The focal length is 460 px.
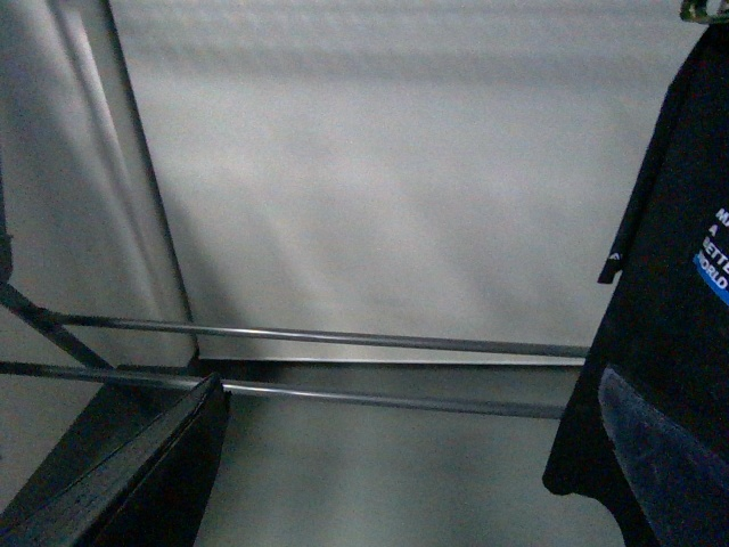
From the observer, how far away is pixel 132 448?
2.88 inches

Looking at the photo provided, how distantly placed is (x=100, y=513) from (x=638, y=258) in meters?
0.663

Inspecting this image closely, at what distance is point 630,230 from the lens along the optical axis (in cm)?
60.1

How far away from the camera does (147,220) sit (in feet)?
3.921

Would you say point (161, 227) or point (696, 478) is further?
point (161, 227)

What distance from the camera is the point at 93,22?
3.125 feet

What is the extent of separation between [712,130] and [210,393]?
0.590m

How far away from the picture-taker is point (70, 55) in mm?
968

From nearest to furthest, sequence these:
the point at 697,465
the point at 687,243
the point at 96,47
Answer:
the point at 697,465 → the point at 687,243 → the point at 96,47

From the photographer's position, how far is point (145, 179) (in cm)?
116.7

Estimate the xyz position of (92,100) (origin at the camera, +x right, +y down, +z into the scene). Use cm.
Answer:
(-61.1, -40.0, 100.9)

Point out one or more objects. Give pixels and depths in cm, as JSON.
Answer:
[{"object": "shirt", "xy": [672, 285], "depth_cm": 53.4}]

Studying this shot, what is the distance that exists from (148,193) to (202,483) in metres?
1.253

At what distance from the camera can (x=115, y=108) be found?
3.420ft

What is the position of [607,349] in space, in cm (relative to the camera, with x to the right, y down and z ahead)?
(34.1, 9.9, 63.2)

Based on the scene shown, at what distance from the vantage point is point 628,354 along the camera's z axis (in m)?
0.602

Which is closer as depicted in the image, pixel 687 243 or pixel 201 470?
pixel 201 470
